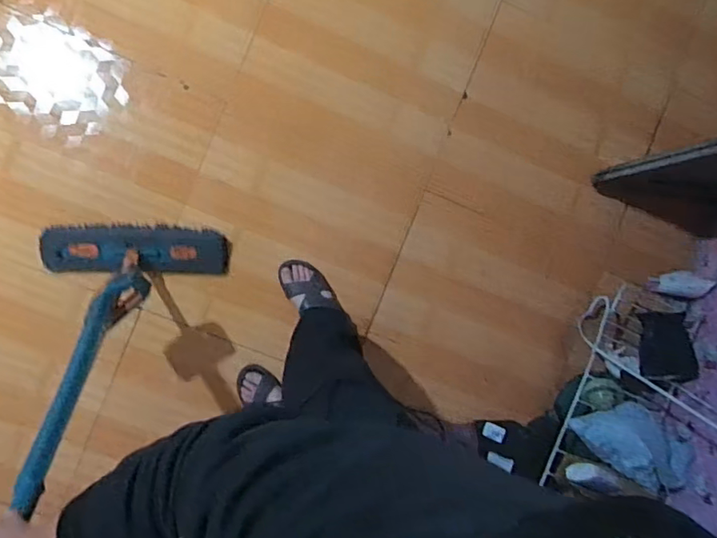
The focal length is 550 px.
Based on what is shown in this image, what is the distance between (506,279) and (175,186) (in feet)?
3.079

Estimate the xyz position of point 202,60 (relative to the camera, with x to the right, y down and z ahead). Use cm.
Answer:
(-40.2, -53.5, 141.0)

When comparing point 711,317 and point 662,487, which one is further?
point 711,317

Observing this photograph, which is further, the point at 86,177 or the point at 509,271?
the point at 509,271

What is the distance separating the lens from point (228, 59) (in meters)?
1.406

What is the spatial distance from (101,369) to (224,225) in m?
0.485

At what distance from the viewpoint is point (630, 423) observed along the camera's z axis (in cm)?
135.1

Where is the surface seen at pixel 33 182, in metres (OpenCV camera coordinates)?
(-0.820, -0.219, 1.385)

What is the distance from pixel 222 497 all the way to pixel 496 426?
125.2 cm

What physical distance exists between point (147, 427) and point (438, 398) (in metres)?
0.788

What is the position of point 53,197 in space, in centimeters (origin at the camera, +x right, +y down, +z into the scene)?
(-77.6, -18.2, 139.6)

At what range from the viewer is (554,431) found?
1.505m

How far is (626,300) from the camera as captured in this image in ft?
4.956

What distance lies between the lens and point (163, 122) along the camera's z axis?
1.426 meters

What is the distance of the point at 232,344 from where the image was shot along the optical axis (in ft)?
4.748

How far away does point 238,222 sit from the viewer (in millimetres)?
1444

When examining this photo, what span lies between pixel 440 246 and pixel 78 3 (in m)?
1.130

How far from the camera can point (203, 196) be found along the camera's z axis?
4.717ft

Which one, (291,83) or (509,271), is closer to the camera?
(291,83)

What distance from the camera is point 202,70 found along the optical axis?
1414 mm

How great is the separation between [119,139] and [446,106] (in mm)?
876
